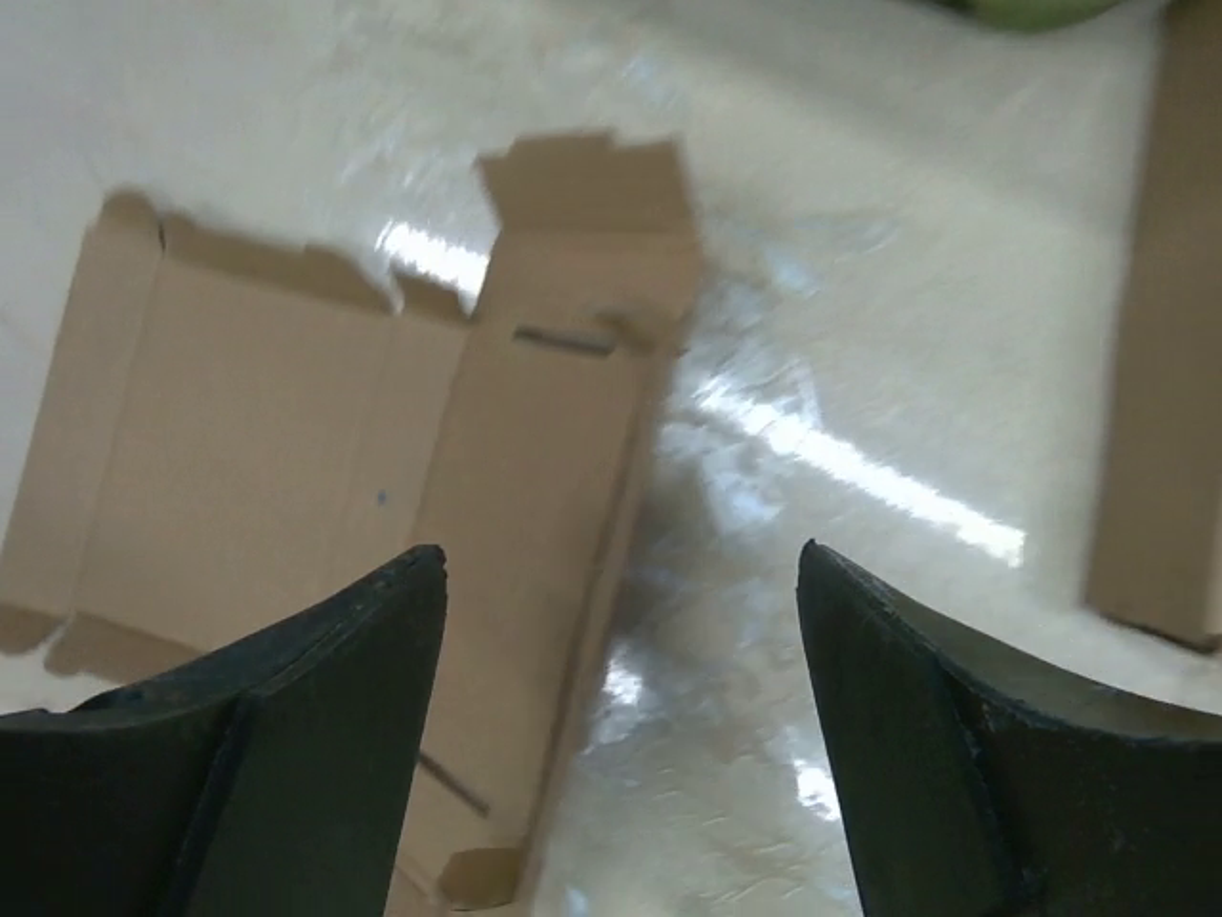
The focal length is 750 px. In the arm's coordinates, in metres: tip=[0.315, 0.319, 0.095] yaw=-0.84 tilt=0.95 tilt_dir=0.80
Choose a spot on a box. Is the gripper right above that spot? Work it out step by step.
Box: at (1156, 558)
Spot straight below the gripper: (648, 547)
Offset right in the picture ≈ 0.131 m
Offset up in the picture ≈ -0.002 m
Picture right, in the arm's axes = (cos(yaw), sin(yaw)) = (cos(-0.84), sin(-0.84)) = (0.667, -0.745)
Picture up, in the arm's axes = (-sin(yaw), cos(yaw)) = (0.745, 0.667)
Move = offset right × picture right + offset up × picture up = 0.131 × (0.667, -0.745) + (-0.002) × (0.745, 0.667) = (0.086, -0.099) m
Target = tip + move = (0.315, 0.319) + (0.086, -0.099) = (0.401, 0.220) m
Length of the move = √(0.086² + (-0.099)²) = 0.131 m
Lined up (within 0.02 m)? 0.131 ≥ 0.02, so no
